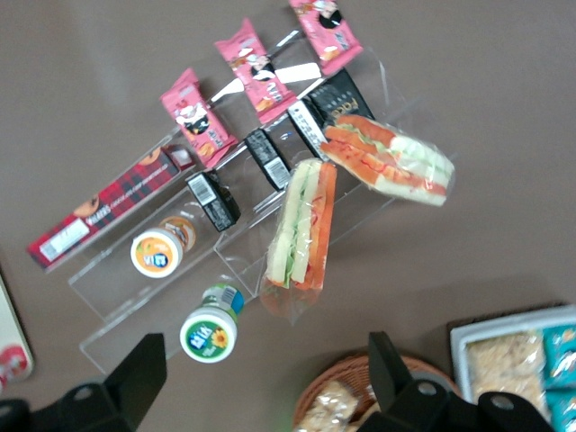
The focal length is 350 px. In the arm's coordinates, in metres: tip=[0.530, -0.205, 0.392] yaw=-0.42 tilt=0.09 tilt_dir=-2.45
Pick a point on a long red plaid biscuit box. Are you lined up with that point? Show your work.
Long red plaid biscuit box: at (155, 171)
Where the gripper would land: (289, 233)
Gap right in the picture ≈ -0.172 m
Gap up in the picture ≈ 0.054 m
Picture right, in the arm's axes = (cos(yaw), sin(yaw)) = (cos(-0.42), sin(-0.42)) = (0.913, -0.408)
Picture up, in the arm's axes = (-sin(yaw), cos(yaw)) = (0.408, 0.913)
Move = gap right × picture right + gap up × picture up = -0.172 × (0.913, -0.408) + 0.054 × (0.408, 0.913) = (-0.135, 0.119) m
Target = tip + move = (0.530, -0.205) + (-0.135, 0.119) = (0.395, -0.086) m
Length of the move = √((-0.135)² + 0.119²) = 0.180 m
Lined up (within 0.02 m)? 0.180 ≥ 0.02, so no
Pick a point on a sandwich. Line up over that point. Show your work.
Sandwich: at (397, 166)
Where the gripper would land: (289, 233)
Gap right in the picture ≈ 0.091 m
Gap up in the picture ≈ 0.064 m
Picture right, in the arm's axes = (cos(yaw), sin(yaw)) = (cos(-0.42), sin(-0.42)) = (0.913, -0.408)
Picture up, in the arm's axes = (-sin(yaw), cos(yaw)) = (0.408, 0.913)
Move = gap right × picture right + gap up × picture up = 0.091 × (0.913, -0.408) + 0.064 × (0.408, 0.913) = (0.109, 0.021) m
Target = tip + move = (0.530, -0.205) + (0.109, 0.021) = (0.639, -0.184) m
Length of the move = √(0.109² + 0.021²) = 0.111 m
Lined up before moving (within 0.02 m)? 0.111 ≥ 0.02, so no
